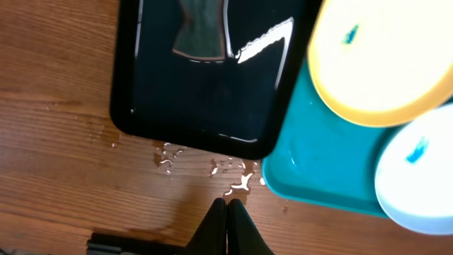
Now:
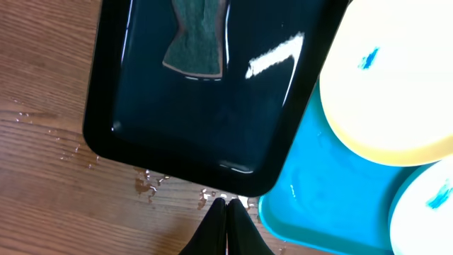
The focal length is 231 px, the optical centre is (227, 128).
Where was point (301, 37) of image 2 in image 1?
[291, 21]
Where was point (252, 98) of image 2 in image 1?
[251, 76]
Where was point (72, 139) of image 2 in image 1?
[96, 122]
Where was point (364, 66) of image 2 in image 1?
[348, 42]
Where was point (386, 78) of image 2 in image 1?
[366, 52]
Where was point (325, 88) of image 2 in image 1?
[314, 63]
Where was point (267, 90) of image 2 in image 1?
[263, 68]
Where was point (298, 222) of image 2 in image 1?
[296, 183]
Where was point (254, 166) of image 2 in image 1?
[255, 134]
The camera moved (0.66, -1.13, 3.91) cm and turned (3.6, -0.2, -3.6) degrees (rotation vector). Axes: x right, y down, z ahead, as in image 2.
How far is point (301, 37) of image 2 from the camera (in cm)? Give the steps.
Same point in image 1: (291, 21)
Lens distortion: small
With the camera's turn undone = (291, 21) rotated by (-3.6, 0.2, 3.6) degrees = (296, 42)
Disparity in x = 296 - 301 = -5 px, too small to triangulate
Depth by eye ≈ 21.8 cm
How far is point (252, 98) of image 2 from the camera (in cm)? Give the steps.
Same point in image 1: (251, 76)
Lens distortion: small
With the camera's turn undone = (251, 76) rotated by (-3.6, 0.2, 3.6) degrees = (254, 93)
Disparity in y = 93 - 98 = -5 px, too small to triangulate
Depth by eye ≈ 23.6 cm
